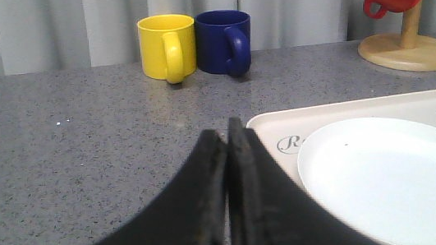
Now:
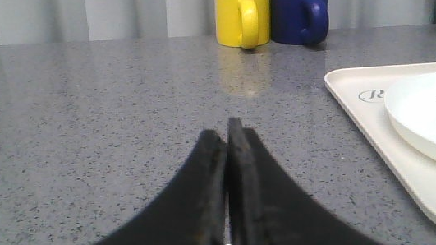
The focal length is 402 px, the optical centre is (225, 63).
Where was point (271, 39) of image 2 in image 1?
[197, 67]
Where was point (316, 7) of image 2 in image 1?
[238, 42]
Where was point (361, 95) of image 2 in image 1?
[279, 144]
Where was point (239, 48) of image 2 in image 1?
[165, 82]
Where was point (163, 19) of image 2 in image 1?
[85, 46]
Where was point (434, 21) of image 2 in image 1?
[348, 38]
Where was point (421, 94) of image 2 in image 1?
[332, 143]
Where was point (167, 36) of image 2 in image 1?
[91, 66]
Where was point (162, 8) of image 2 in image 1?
[83, 36]
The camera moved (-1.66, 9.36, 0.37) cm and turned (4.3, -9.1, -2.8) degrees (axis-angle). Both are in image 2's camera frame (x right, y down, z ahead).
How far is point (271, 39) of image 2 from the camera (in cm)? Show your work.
In image 1: (197, 67)
Lens distortion: small
With the camera's turn undone = (197, 67) rotated by (-4.3, 9.1, 2.8) degrees = (260, 98)
Shift in y = 98 - 39 = 59 px
Pixels from centre = 98 - 63 = 35 px
Depth = (focal length * move down - pixels from centre * move ahead) / shift = (402 * 9.36 - 35 * 0.37) / 59 = (3762.72 - 12.95) / 59 = 3749.77 / 59 = 63.6 cm
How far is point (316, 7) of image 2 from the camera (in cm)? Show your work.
In image 1: (238, 42)
Lens distortion: small
With the camera's turn undone = (238, 42) rotated by (-4.3, 9.1, 2.8) degrees = (303, 74)
Shift in y = 74 - 7 = 67 px
Pixels from centre = 74 - 63 = 11 px
Depth = (focal length * move down - pixels from centre * move ahead) / shift = (402 * 9.36 - 11 * 0.37) / 67 = (3762.72 - 4.07) / 67 = 3758.65 / 67 = 56.1 cm
